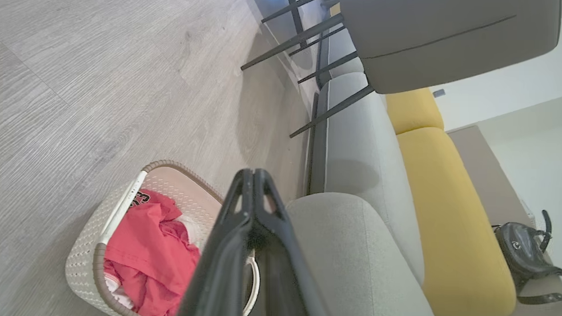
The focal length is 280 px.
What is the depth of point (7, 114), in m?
0.419
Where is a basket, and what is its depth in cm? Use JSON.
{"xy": [84, 247], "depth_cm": 36.0}
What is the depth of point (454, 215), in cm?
144.8
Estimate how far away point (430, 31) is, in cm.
83.8
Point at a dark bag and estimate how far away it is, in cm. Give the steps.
Pixel: (524, 254)
Opposite edges: (524, 225), (552, 302)
Span in pixels = √((552 - 524)² + (302 - 225)²) = 82 px
Physical span ≈ 39.0 cm
Distance from the camera = focal length × physical span / span in pixels = 280 × 39.0 / 82 = 133.2 cm
